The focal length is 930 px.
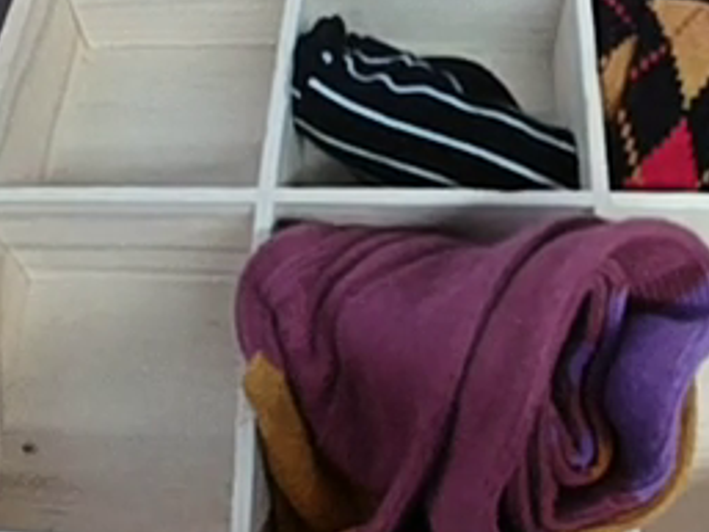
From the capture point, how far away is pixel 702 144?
230 mm

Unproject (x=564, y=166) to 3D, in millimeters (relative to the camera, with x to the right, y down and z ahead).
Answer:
(55, -26, 238)

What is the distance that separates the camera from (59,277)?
27.3 centimetres

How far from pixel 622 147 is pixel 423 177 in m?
0.053

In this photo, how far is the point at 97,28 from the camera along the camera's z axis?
30.0cm

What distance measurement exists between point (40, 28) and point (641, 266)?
19.3 cm

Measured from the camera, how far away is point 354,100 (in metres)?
0.248

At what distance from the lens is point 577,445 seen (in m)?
0.170

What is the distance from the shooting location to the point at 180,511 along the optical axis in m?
0.243

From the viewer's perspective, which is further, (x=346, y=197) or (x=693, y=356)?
(x=346, y=197)

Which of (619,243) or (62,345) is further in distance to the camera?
(62,345)

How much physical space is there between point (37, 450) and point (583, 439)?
6.18 inches

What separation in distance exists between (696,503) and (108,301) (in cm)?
17.6

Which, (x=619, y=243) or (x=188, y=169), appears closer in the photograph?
(x=619, y=243)

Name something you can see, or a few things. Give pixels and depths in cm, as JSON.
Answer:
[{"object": "purple roll", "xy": [486, 379], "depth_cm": 16.9}, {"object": "black striped sock", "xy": [420, 114], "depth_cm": 24.7}]

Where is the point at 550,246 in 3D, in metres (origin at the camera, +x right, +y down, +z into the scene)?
(0.038, -0.004, 0.175)

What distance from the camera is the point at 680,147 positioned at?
231 mm

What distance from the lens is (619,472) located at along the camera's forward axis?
17.0 centimetres
